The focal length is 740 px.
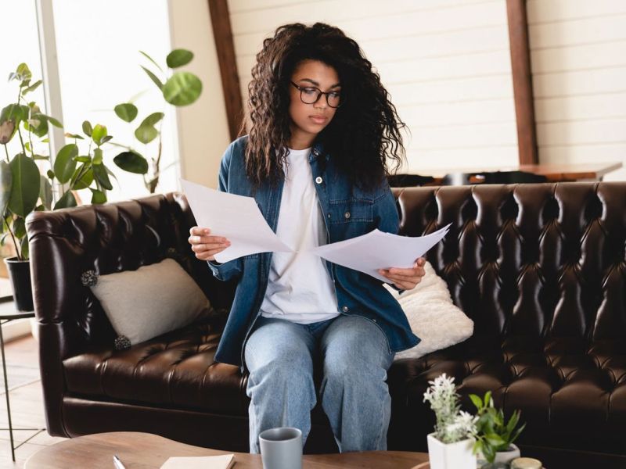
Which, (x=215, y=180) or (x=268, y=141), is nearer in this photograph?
(x=268, y=141)

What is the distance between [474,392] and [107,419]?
1216 millimetres

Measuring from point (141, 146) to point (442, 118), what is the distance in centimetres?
208

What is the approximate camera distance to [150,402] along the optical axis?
7.90 feet

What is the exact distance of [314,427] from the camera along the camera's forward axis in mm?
2137

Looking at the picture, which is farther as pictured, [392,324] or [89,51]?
[89,51]

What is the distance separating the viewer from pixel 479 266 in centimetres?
257

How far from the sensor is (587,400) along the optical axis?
190cm

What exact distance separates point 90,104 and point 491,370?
11.1 ft

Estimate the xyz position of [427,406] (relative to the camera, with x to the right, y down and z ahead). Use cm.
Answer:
(32, 48, 206)

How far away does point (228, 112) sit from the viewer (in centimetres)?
579

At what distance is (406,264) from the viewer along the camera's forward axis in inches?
75.8

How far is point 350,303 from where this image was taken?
2059 millimetres

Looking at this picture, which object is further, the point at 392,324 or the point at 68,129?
the point at 68,129

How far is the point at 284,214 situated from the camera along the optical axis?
83.6 inches

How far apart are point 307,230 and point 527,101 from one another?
3183 millimetres

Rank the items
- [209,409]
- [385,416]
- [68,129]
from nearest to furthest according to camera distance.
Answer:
1. [385,416]
2. [209,409]
3. [68,129]

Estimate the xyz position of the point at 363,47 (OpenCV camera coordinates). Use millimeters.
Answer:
(359, -1333, 5297)

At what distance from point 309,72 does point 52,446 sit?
3.82 ft

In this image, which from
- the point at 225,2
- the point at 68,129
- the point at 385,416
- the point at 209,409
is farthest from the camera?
the point at 225,2

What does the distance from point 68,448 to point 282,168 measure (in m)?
0.93

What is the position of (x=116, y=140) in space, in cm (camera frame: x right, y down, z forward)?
(-130, -62, 491)

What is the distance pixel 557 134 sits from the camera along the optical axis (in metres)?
4.96
